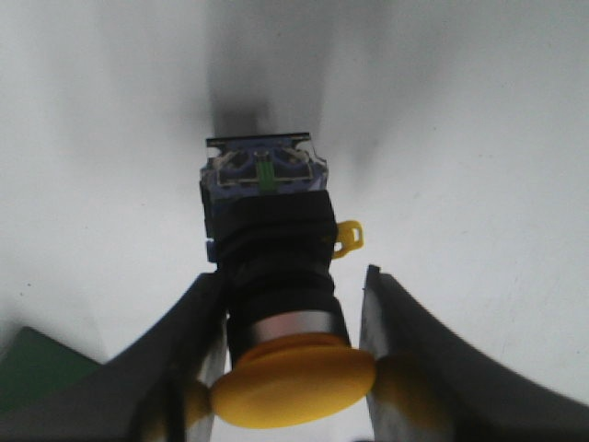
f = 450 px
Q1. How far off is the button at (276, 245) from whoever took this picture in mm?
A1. 111

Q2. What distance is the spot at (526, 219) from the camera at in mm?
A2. 169

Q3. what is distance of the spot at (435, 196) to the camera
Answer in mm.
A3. 166

